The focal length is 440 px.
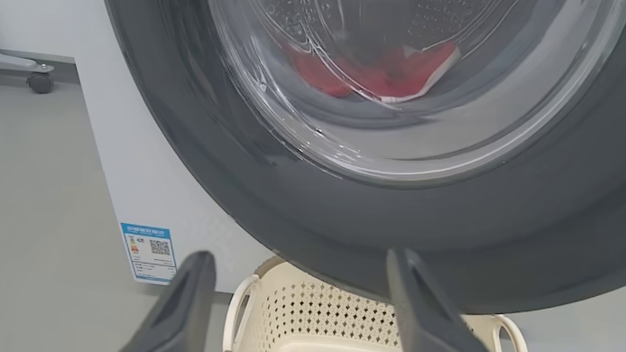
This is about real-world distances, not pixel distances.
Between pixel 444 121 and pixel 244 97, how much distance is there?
18.4 cm

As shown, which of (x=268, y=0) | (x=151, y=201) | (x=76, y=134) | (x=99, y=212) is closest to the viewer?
(x=268, y=0)

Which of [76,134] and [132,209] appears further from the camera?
[76,134]

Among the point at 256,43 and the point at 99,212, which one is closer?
the point at 256,43

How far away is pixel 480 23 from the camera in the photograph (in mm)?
389

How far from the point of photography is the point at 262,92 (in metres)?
0.41

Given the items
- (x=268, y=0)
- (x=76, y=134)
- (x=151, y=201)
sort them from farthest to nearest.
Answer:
(x=76, y=134), (x=151, y=201), (x=268, y=0)

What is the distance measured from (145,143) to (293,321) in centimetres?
26.8

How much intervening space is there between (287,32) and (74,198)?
0.53 meters

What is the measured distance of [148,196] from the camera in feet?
1.60

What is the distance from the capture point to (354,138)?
426 millimetres

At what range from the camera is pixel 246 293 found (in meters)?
0.46

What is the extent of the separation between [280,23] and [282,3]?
0.02m

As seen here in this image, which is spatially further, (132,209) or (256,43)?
(132,209)

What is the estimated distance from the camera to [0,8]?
0.87m

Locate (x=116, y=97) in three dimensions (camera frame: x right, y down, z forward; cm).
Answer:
(-18.8, -7.5, 42.1)

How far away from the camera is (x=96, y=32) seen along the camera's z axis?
38.7 centimetres

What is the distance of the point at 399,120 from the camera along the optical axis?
0.43m

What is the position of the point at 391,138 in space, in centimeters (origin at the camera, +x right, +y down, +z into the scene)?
(7.5, -3.4, 42.4)

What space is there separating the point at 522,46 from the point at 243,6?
237 mm

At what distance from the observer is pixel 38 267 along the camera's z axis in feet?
2.01

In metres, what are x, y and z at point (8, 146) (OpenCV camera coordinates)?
(-0.589, -0.056, 0.833)

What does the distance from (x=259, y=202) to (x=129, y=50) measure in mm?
170
